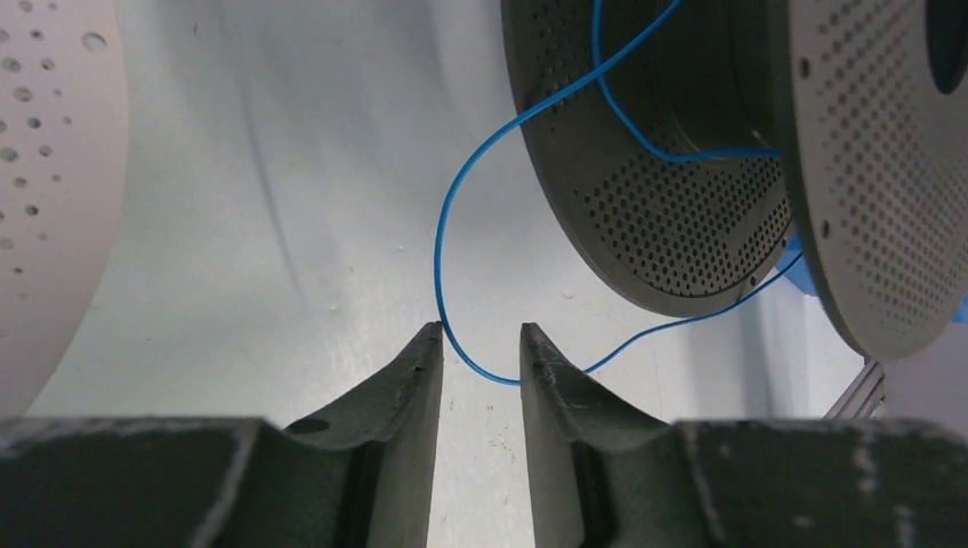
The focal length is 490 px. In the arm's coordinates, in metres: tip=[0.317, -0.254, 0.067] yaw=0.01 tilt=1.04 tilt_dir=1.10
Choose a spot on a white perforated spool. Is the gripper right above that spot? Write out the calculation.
White perforated spool: pixel (62, 63)
Spot straight below the gripper: (388, 322)
Gap right in the image ≈ -0.096 m
Gap up in the image ≈ 0.056 m
Image right, in the arm's axes = (cos(yaw), sin(yaw)) = (cos(0.01), sin(0.01)) = (1.000, 0.010)
Image up, in the arm's axes = (-sin(yaw), cos(yaw)) = (-0.010, 1.000)
Move = gap right × image right + gap up × image up = -0.096 × (1.000, 0.010) + 0.056 × (-0.010, 1.000) = (-0.097, 0.055) m
Target = tip + move = (0.317, -0.254) + (-0.097, 0.055) = (0.220, -0.199) m
Distance to move = √((-0.097)² + 0.055²) = 0.112 m
Lined up (within 0.02 m)? 0.112 ≥ 0.02, so no
